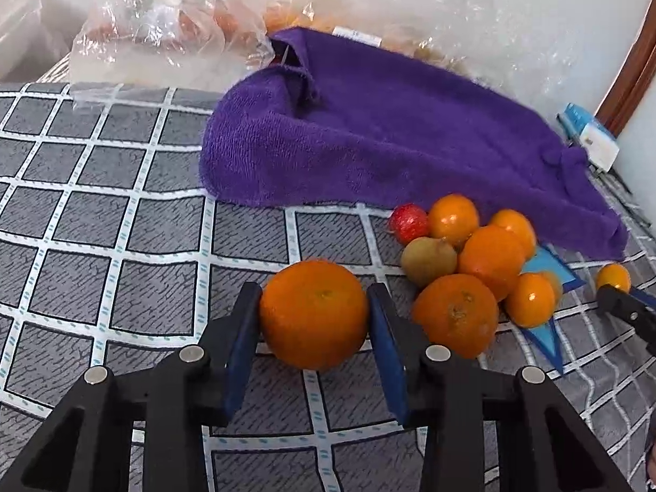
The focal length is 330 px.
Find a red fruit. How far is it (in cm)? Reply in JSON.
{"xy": [409, 221], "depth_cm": 16.6}
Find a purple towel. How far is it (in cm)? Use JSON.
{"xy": [350, 120], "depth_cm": 24.7}
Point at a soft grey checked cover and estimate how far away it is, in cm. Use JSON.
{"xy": [68, 243], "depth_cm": 12.3}
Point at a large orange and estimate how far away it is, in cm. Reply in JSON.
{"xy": [492, 255], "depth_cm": 14.2}
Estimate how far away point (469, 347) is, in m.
0.12
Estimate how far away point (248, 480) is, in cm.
8.0
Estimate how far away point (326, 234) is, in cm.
16.9
